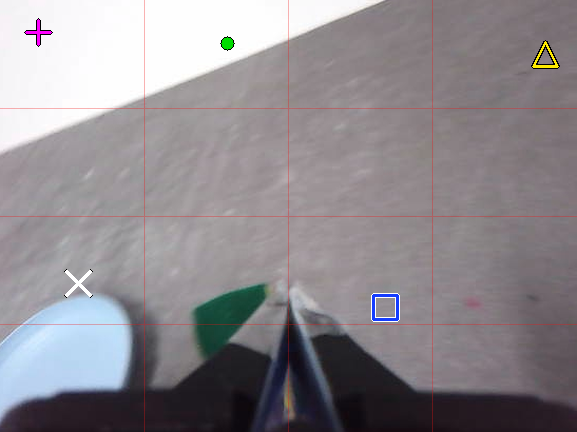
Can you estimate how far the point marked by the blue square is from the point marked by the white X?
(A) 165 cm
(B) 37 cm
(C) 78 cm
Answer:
B
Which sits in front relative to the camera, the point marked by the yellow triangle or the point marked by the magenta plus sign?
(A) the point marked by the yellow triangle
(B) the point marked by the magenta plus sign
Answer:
A
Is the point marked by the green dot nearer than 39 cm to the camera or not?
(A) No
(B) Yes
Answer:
A
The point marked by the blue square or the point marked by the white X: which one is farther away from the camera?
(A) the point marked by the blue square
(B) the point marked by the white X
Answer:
B
